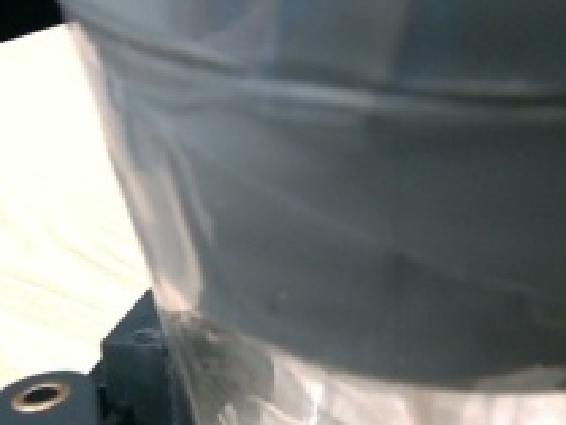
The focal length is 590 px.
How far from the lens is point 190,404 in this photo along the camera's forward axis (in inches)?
3.09

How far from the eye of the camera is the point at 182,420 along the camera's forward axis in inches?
3.03

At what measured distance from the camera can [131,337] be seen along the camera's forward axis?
3.06 inches

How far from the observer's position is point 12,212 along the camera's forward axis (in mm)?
352

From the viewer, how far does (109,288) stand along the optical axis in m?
0.29

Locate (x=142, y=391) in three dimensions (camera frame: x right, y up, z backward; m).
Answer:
(-0.017, -0.023, -0.076)

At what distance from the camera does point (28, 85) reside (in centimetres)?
50.6

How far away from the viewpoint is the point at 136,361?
0.248 feet

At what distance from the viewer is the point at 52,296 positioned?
0.29m

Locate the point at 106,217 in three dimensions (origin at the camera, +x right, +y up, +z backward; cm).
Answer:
(-9.5, -0.3, -34.0)

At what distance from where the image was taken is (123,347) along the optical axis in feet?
0.25

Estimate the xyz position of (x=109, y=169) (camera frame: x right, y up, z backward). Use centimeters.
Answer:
(-10.6, 2.6, -38.7)
